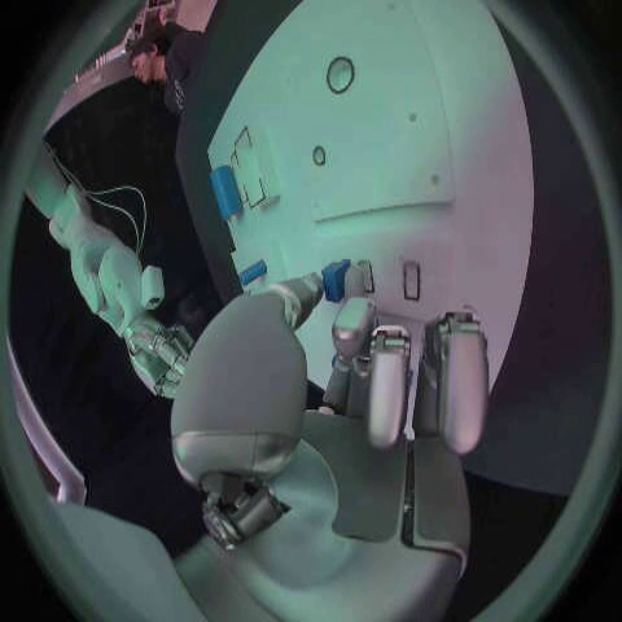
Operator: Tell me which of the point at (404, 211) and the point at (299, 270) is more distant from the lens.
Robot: point at (299, 270)
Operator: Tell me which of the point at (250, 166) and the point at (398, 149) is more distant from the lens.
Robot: point at (250, 166)
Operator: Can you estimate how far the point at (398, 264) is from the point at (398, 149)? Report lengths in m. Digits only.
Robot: 0.061
